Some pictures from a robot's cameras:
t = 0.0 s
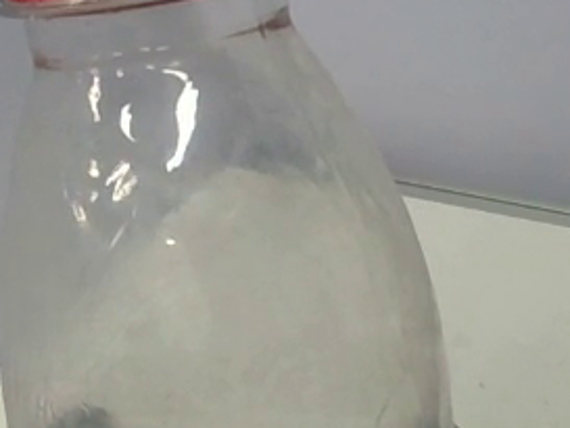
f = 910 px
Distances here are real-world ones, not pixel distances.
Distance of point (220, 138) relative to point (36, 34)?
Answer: Approximately 2.1 cm
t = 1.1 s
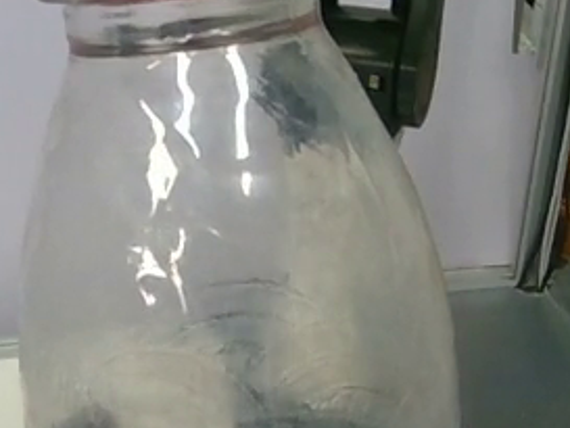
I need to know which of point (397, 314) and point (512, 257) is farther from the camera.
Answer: Point (512, 257)
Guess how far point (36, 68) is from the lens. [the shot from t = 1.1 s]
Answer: Approximately 81.7 cm
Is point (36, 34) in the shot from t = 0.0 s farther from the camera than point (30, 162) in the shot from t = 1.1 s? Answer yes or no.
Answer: No
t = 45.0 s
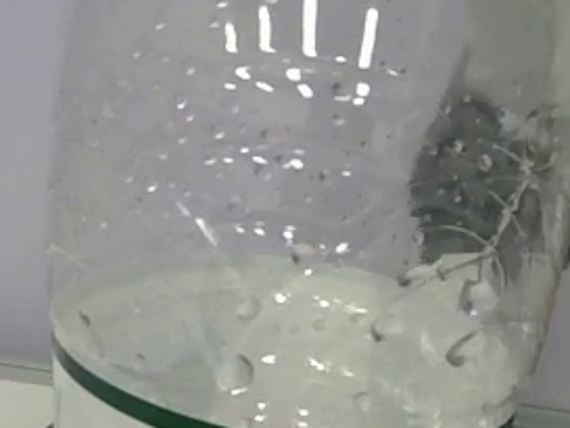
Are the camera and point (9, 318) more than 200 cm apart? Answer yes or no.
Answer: No
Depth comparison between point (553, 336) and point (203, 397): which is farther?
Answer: Point (553, 336)
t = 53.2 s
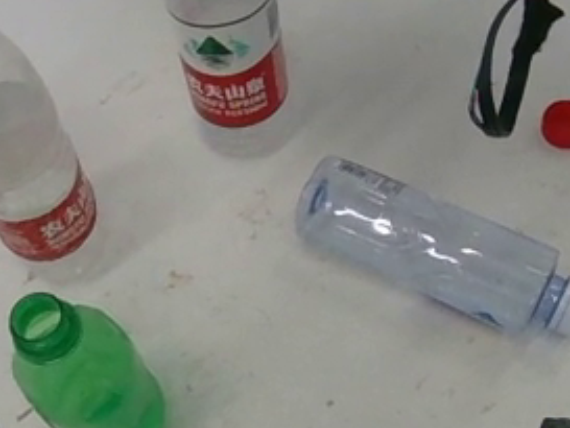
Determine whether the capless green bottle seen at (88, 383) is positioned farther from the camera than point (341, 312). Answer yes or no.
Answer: No
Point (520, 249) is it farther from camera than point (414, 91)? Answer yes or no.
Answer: No
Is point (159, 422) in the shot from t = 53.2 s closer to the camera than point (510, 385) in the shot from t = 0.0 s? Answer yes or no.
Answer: Yes
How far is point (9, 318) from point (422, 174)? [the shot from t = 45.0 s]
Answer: Approximately 92.7 cm
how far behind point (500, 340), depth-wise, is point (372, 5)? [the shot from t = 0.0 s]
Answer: Approximately 19.6 cm
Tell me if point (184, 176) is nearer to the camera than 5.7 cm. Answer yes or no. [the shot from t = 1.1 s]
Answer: No
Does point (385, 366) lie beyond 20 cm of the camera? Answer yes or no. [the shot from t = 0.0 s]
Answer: No
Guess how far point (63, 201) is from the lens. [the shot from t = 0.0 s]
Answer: Approximately 9.3 cm
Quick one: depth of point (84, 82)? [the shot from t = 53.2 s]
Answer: Approximately 66.0 cm
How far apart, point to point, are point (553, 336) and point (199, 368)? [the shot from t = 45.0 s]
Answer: Approximately 87.3 cm
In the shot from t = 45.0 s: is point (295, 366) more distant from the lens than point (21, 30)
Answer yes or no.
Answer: No
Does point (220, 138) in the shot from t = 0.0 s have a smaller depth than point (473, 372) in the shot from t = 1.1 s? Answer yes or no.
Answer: Yes
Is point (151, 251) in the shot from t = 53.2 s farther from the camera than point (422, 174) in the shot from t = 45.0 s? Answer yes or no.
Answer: Yes
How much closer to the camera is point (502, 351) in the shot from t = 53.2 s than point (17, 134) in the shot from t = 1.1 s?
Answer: 30.7 cm
